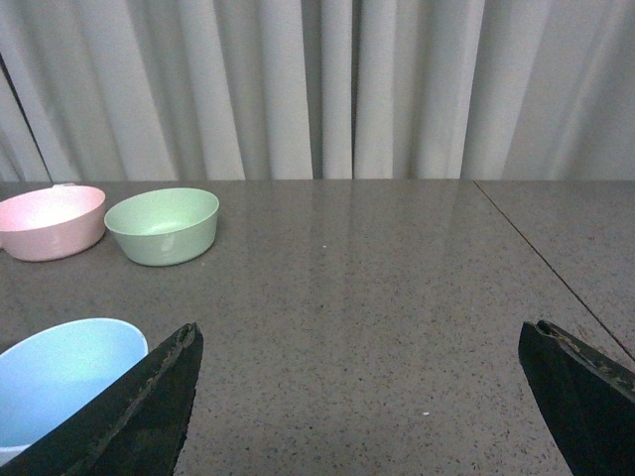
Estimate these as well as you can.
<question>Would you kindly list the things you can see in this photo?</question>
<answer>There are pink, green and light blue cups, a dark tabletop, a pale curtain and two black gripper jaws.</answer>
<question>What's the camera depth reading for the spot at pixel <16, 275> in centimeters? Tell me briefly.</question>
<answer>I'd estimate 39.7 cm.</answer>
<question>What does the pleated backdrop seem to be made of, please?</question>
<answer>Fabric</answer>
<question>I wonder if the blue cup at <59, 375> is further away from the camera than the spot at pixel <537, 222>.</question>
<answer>no</answer>
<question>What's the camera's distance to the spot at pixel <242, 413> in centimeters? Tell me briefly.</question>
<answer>Estimated at 25.8 cm.</answer>
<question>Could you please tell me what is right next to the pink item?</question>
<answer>A pale green cup is right next to the pink item.</answer>
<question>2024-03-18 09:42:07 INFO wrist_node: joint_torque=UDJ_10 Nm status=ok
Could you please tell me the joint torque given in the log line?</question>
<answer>UDJ_10 Nm</answer>
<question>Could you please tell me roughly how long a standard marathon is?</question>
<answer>About 42.2 kilometres</answer>
